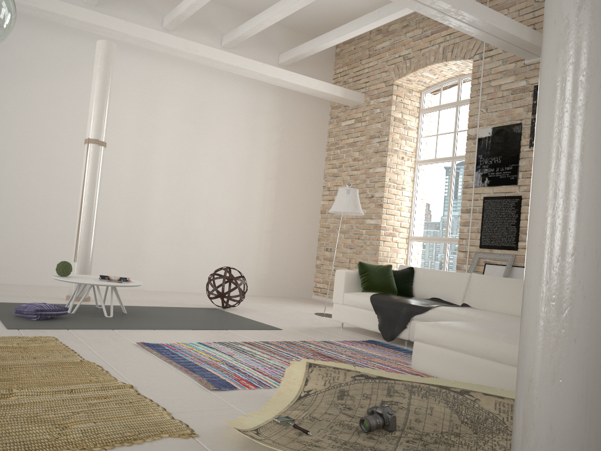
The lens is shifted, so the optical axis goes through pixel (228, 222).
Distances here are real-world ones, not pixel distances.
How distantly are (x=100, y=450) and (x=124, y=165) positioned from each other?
246 inches

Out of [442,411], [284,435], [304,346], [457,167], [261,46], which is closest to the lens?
[284,435]

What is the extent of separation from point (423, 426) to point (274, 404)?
76 centimetres

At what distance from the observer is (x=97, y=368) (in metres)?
3.18

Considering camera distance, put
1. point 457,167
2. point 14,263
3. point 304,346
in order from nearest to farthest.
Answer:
point 304,346
point 14,263
point 457,167

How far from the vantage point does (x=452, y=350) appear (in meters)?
3.48

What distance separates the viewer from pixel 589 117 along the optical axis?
1396 millimetres

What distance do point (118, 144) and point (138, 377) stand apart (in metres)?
5.33

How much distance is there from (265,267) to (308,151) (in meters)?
2.28

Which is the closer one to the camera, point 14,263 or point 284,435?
point 284,435

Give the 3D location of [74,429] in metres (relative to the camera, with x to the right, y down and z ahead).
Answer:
(-0.64, 0.86, 2.18)

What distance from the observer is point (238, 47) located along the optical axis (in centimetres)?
887

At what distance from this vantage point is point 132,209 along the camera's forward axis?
7989 mm

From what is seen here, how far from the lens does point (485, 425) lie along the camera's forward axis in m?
2.58

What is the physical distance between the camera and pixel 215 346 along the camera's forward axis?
13.9 ft

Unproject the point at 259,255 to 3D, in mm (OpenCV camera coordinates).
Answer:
(536, 574, 9122)

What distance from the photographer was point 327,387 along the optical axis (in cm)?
295

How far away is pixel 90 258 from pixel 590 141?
18.0 feet

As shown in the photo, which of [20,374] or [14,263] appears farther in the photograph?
[14,263]

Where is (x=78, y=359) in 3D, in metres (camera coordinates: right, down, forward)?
(-0.96, 0.87, 3.35)

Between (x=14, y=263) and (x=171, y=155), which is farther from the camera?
(x=171, y=155)

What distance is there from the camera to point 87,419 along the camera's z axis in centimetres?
230

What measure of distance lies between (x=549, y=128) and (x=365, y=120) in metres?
7.81
